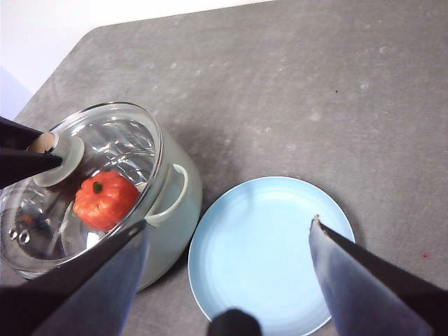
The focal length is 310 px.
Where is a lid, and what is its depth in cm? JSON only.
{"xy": [43, 234], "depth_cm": 41.2}
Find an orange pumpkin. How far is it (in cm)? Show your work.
Pixel: (106, 196)
Opposite edges: (84, 223), (121, 176)
Apparent size = √((121 − 84)² + (223 − 176)²) = 60 px
True size ≈ 7.3 cm
Depth = focal length × true size ÷ apparent size = 310 × 7.3 ÷ 60 = 37.7 cm
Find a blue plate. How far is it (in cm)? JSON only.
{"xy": [250, 262], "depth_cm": 39.1}
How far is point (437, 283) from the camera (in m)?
0.32
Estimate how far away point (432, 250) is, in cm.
33.2
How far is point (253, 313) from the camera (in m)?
0.36
